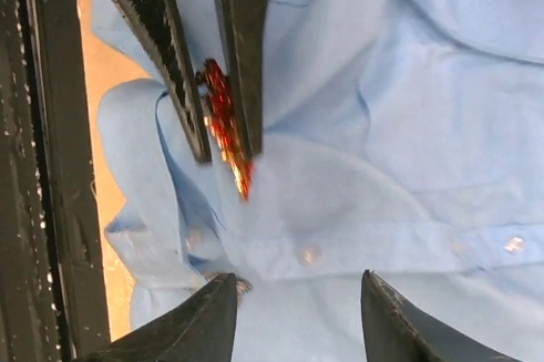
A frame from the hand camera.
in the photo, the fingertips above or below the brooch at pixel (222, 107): Below
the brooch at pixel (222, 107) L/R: Left
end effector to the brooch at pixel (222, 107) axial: 3.4 centimeters
